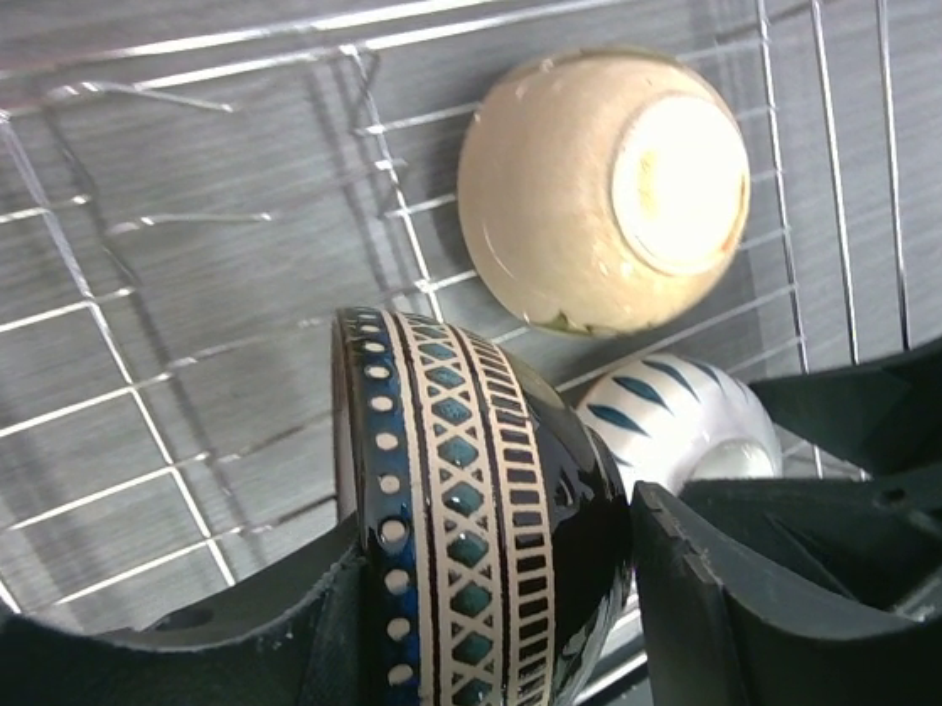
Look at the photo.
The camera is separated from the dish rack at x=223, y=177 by 241 mm.
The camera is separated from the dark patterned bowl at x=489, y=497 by 115 mm.
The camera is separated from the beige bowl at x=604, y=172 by 211 mm.
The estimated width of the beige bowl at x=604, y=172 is 105 mm.
